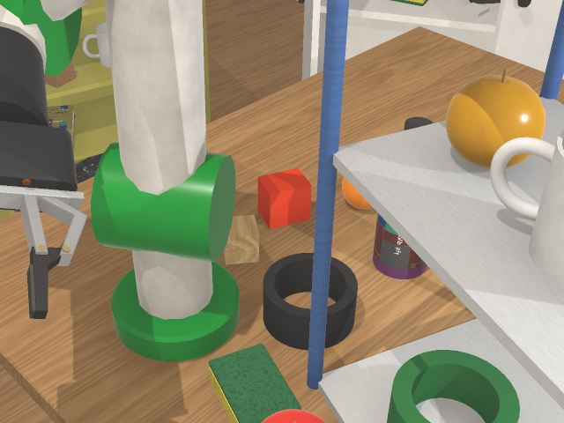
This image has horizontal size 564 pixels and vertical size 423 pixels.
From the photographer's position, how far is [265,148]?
3.598 feet

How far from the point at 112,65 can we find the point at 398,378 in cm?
36.9

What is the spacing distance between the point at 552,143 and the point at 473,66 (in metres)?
0.75

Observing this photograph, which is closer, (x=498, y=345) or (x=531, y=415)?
(x=531, y=415)

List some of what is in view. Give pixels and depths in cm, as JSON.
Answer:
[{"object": "block", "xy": [284, 197], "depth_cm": 92.7}]

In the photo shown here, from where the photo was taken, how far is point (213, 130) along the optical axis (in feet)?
3.72

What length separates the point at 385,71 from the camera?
129.6cm

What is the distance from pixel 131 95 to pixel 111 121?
4.598 feet

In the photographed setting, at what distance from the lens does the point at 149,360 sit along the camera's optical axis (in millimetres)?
774

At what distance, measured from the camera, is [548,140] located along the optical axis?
23.85 inches

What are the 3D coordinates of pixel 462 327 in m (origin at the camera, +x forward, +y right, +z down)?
(0.804, 0.189, 0.121)

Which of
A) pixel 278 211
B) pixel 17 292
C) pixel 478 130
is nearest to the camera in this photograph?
pixel 478 130

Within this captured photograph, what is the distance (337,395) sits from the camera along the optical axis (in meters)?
0.73

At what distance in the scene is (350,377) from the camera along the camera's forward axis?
2.452 feet

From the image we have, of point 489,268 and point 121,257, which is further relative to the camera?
point 121,257

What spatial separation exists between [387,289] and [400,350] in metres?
0.10

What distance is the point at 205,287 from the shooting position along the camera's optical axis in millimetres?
774

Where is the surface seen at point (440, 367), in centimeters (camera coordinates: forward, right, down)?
(70.2, 14.5, 14.2)
